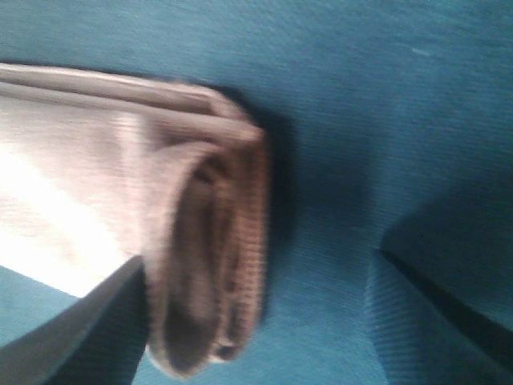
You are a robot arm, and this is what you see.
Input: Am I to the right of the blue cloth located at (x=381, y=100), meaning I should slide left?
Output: Nope.
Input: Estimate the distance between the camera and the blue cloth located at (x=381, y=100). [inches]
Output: 4.8 inches.
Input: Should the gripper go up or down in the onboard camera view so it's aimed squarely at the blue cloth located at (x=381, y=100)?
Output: Up.
